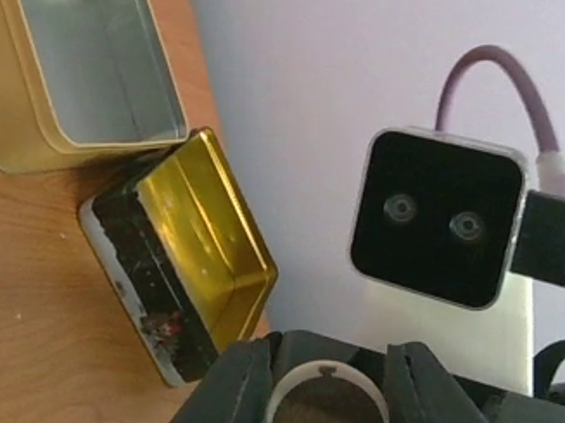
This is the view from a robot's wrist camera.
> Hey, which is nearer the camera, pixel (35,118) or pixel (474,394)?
Pixel (474,394)
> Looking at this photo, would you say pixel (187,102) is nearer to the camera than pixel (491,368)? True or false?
False
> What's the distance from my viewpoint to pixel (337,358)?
About 163 millimetres
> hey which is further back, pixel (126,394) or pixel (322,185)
Pixel (322,185)
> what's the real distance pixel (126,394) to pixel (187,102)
About 338 millimetres
